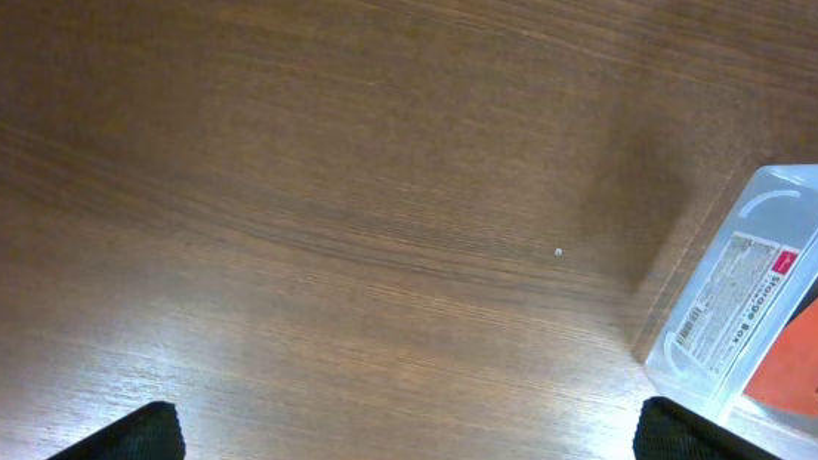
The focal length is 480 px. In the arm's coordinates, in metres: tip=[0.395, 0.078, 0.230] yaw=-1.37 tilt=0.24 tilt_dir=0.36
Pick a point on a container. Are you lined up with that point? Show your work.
Container: pixel (800, 232)
Going straight down, the gripper lands at: (425, 229)
Error right in the picture ≈ 0.196 m
Error up in the picture ≈ 0.014 m
Picture right, in the arm's axes = (cos(yaw), sin(yaw)) = (cos(-1.37), sin(-1.37)) = (0.199, -0.980)
Picture up, in the arm's axes = (-sin(yaw), cos(yaw)) = (0.980, 0.199)
Move = error right × picture right + error up × picture up = 0.196 × (0.199, -0.980) + 0.014 × (0.980, 0.199) = (0.053, -0.189) m
New position = tip + move = (0.395, 0.078) + (0.053, -0.189) = (0.448, -0.111) m
Length of the move = √(0.053² + (-0.189)²) = 0.196 m
Lined up (within 0.02 m)? 0.196 ≥ 0.02, so no
